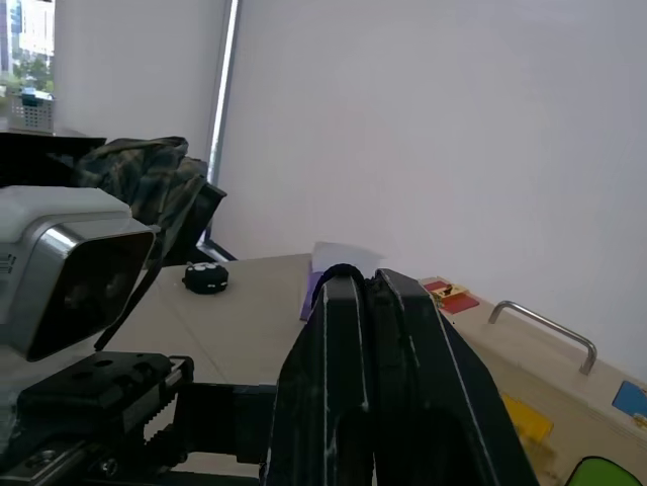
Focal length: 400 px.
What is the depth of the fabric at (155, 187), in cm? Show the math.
True size: about 25.1 cm
Opposite edges: (110, 141), (185, 217)
Size in the image = sqrt((185 - 110)^2 + (217 - 141)^2) = 107 px
Distance from the camera = focal length * true size / size in the image = 400 * 25.1 / 107 = 93.8 cm
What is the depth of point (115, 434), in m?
0.108
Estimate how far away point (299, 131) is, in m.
1.120
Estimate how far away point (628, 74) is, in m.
0.614
